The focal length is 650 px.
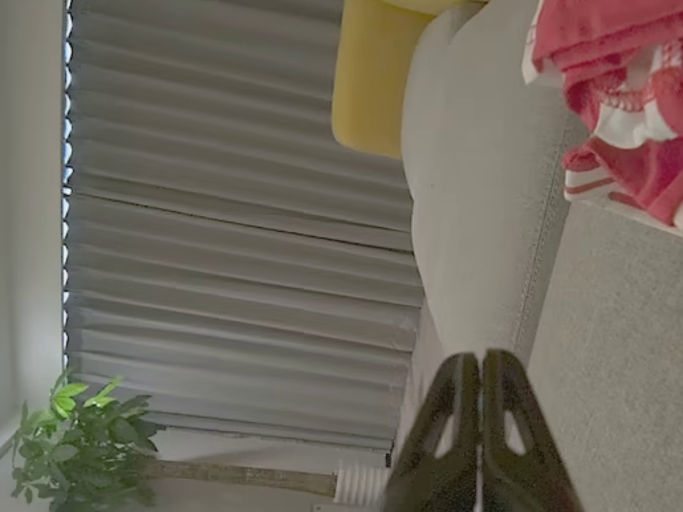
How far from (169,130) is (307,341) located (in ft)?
4.572

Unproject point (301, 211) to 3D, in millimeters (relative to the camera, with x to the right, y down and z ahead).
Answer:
(-211, -245, 3869)

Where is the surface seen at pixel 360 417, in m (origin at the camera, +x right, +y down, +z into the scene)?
(0.115, 1.032, 4.173)

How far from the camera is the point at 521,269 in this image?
1.965ft

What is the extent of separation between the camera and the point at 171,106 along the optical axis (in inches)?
149.03

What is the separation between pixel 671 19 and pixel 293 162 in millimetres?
3705

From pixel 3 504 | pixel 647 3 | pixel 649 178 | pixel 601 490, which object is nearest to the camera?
pixel 647 3

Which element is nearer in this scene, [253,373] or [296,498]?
[296,498]

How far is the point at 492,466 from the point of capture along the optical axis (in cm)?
7.4

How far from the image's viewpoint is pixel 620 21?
0.477 feet

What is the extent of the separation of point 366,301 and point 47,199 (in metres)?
1.791

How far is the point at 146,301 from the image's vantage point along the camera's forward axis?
4.094 metres

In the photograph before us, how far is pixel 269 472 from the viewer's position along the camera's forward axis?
3600mm

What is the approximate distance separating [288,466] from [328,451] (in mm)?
316

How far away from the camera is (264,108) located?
3.734 meters

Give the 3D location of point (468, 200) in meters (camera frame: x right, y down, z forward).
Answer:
(0.149, -0.065, 0.767)

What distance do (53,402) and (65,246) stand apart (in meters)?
0.899

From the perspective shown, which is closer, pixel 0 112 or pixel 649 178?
pixel 649 178

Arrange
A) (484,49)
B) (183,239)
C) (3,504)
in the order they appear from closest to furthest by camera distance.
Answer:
(484,49)
(3,504)
(183,239)

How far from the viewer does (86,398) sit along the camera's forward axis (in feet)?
11.891

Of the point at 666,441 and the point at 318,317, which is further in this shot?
the point at 318,317

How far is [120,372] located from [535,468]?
4.424m

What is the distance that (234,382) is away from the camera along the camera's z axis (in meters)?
4.189
